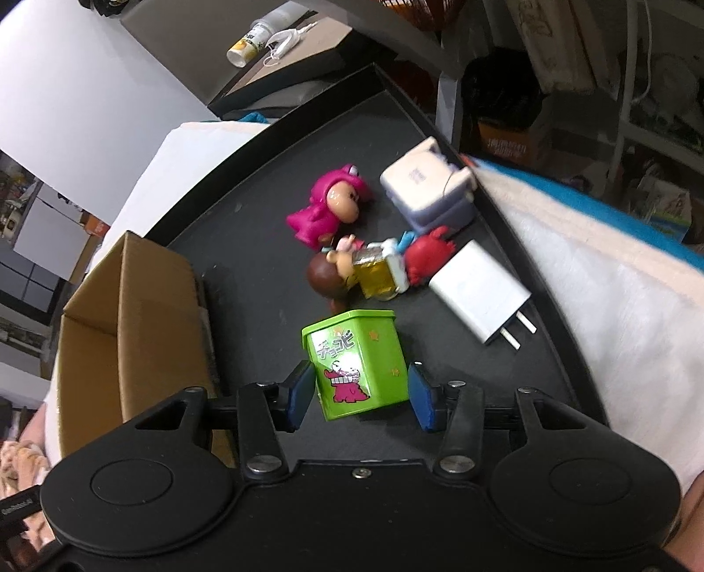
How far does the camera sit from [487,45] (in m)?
0.511

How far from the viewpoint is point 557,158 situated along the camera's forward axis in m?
0.674

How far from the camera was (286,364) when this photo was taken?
22.7cm

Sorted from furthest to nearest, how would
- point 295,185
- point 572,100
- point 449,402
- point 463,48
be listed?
point 572,100
point 463,48
point 295,185
point 449,402

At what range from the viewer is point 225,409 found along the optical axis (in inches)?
3.43

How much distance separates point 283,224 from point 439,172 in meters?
0.153

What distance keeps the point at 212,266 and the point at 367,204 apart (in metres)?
0.171

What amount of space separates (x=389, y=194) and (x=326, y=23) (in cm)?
69.5

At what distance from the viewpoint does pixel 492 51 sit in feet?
1.686

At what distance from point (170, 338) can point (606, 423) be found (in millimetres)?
262

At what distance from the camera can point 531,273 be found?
154mm

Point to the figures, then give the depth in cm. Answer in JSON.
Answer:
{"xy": [347, 269], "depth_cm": 19.8}

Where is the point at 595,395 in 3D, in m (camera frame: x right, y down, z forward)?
(0.107, 0.048, 0.117)

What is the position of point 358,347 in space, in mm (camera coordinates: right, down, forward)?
(-2, 24, 137)

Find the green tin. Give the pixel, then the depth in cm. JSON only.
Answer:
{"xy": [356, 362], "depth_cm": 13.6}

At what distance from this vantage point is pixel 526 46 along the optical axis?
351 millimetres

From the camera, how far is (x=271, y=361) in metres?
0.233

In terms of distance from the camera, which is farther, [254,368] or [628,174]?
[628,174]

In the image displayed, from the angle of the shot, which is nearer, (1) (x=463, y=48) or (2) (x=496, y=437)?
(2) (x=496, y=437)
